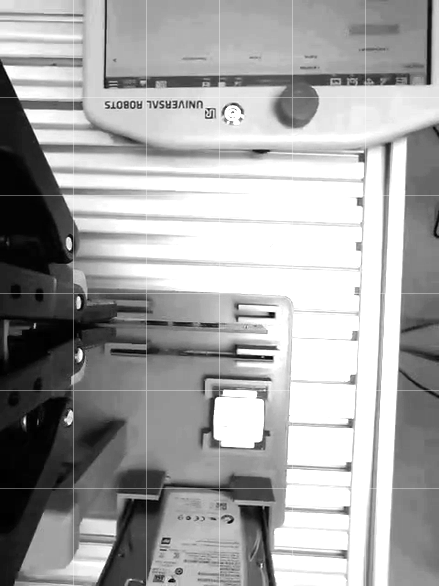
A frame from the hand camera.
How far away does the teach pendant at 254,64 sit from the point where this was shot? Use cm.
28.5

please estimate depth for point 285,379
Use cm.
31.5

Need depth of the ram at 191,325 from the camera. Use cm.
31.6

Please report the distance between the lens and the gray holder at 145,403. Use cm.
31.8

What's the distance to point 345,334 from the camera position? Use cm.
32.5

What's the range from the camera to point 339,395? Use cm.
32.2

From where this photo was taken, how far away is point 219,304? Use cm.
31.7

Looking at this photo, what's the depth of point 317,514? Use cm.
32.3

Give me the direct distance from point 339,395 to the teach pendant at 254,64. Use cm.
28.9

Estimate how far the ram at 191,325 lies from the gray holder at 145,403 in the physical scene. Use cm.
8.1

